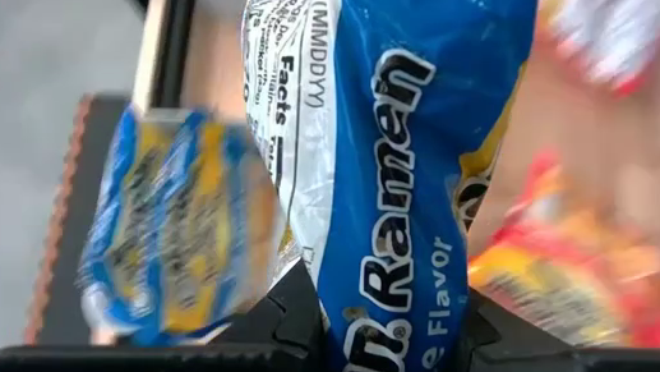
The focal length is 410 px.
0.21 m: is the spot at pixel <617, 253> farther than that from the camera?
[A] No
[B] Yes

[B] Yes

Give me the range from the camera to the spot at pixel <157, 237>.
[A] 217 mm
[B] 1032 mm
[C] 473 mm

[A] 217 mm

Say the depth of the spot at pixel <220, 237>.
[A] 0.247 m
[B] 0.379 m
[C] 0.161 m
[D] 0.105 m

[A] 0.247 m

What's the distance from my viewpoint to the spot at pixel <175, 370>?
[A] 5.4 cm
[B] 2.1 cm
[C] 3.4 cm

[C] 3.4 cm

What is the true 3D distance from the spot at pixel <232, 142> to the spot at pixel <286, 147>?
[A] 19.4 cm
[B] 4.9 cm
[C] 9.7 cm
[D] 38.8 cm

[A] 19.4 cm

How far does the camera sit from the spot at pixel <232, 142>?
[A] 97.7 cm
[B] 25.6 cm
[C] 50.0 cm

[B] 25.6 cm

